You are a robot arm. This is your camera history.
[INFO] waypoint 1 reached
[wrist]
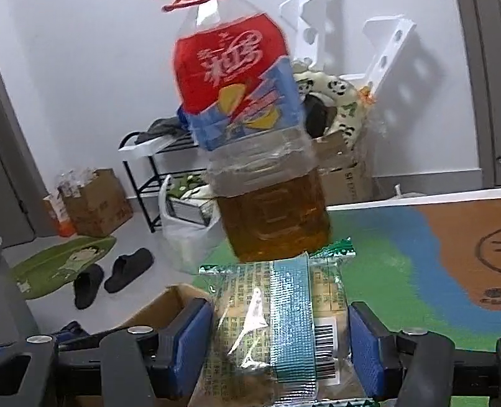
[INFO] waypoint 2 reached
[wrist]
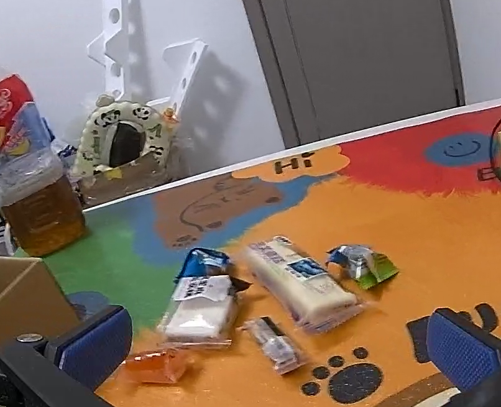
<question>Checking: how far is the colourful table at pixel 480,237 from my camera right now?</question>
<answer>0.36 m.</answer>
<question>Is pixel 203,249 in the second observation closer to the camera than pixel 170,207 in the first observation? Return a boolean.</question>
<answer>True</answer>
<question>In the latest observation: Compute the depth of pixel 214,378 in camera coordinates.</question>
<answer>0.32 m.</answer>
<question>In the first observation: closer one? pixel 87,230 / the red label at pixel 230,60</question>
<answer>The red label at pixel 230,60.</answer>
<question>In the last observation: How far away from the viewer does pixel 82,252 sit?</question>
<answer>0.58 m.</answer>
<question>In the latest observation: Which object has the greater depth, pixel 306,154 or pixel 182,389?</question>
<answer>Pixel 306,154.</answer>
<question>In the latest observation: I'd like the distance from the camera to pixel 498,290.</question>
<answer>0.31 m.</answer>
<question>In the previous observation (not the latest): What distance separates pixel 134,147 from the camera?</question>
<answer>2.10 m.</answer>
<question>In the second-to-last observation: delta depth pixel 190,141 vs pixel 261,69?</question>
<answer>1.78 m.</answer>
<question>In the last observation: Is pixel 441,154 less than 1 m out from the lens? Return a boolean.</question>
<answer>True</answer>
